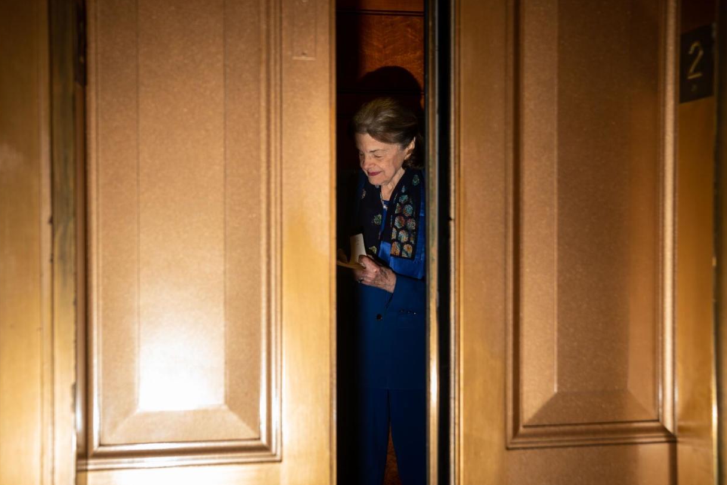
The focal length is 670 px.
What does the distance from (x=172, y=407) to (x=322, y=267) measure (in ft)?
1.51

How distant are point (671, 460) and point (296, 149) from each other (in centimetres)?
119

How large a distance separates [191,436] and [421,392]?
0.99 meters

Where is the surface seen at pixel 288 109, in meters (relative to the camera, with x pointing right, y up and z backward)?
(-0.17, 0.30, -1.53)

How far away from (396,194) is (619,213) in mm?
871

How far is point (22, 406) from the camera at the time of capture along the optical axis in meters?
1.42

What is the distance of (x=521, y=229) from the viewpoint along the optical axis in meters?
1.60

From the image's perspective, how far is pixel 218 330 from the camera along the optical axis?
152 cm

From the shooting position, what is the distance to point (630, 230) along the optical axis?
1.64 m

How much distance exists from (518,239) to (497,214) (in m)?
0.08

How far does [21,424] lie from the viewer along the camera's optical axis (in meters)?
1.42

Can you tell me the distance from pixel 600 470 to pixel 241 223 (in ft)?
3.44

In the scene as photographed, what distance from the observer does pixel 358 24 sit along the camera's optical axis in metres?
3.00

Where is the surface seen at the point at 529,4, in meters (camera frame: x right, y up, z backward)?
(0.39, 0.57, -1.60)

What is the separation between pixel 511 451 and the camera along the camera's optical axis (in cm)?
160

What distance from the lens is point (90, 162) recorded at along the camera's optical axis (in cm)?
148

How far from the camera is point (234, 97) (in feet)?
4.98

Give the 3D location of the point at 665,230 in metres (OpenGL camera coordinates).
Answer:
(0.74, 0.03, -1.66)
